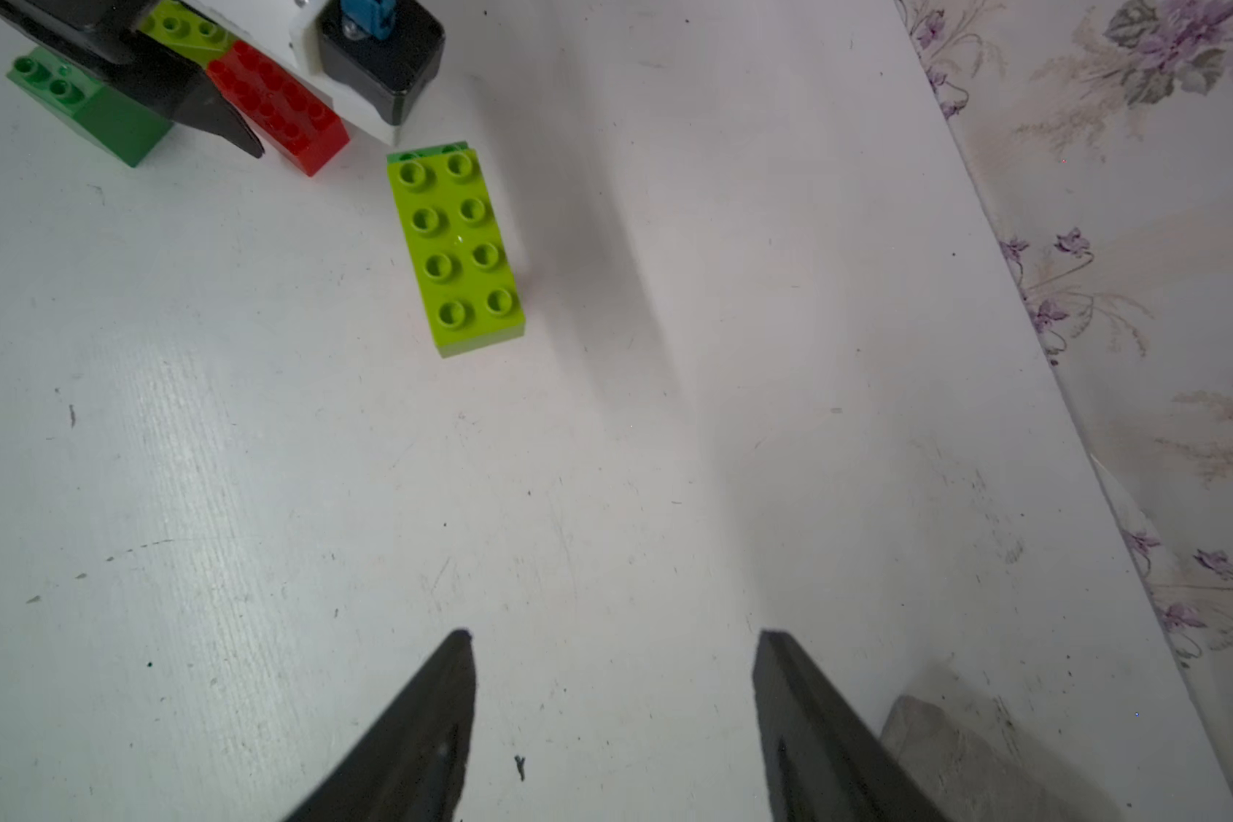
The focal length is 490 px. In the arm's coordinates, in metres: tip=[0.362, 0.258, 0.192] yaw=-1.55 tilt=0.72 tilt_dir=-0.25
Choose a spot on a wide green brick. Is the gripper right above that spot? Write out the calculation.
Wide green brick: pixel (464, 276)
Where the gripper would land: (534, 556)
Offset right in the image ~ -0.038 m
Offset up in the image ~ 0.099 m
Image right, in the arm's axes = (cos(yaw), sin(yaw)) = (cos(-1.55), sin(-1.55)) = (0.021, -1.000)
Image up, in the arm's axes = (-sin(yaw), cos(yaw)) = (1.000, 0.021)
Move = offset right * image right + offset up * image up = -0.038 * (0.021, -1.000) + 0.099 * (1.000, 0.021) = (0.098, 0.040) m
Goal = tip + move = (0.362, 0.258) + (0.098, 0.040) = (0.460, 0.298) m
Distance to move = sqrt(0.098**2 + 0.040**2) = 0.106 m
Lined up (within 0.02 m)? 0.106 >= 0.02, so no
